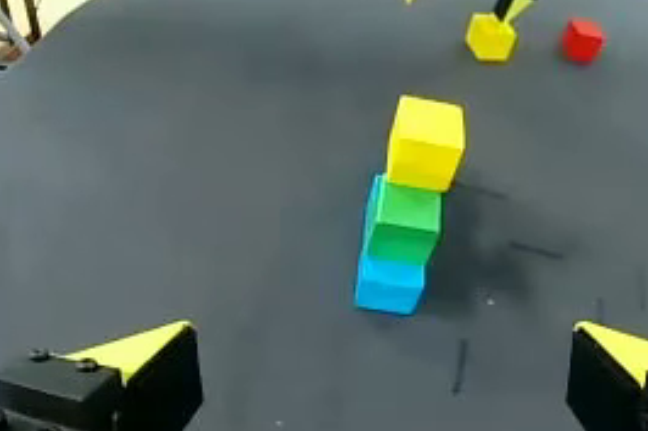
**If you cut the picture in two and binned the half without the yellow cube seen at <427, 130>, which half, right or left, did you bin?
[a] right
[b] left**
[b]

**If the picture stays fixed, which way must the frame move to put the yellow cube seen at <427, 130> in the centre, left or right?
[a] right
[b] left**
[a]

